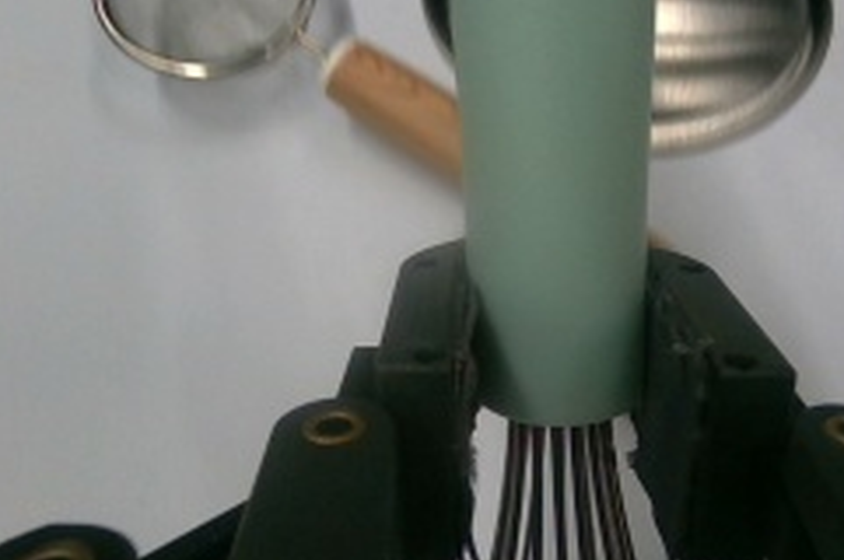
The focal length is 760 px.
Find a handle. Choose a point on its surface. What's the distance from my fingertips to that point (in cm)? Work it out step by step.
Where the fingertips would meet: at (535, 320), depth: about 11.2 cm
Handle: at (379, 92), depth: about 22.6 cm
Forward = object depth - fingertip depth = 22.6 - 11.2 = 11.4 cm
Right of the fingertips: about -3.7 cm
Down from the fingertips: about -6.1 cm
Distance = sqrt(forward^2 + right^2 + down^2) = sqrt(11.4^2 + (-3.7)^2 + (-6.1)^2) = 13.4 cm
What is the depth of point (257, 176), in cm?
24.4
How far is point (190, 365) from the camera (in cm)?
21.8
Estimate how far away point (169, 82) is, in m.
0.26
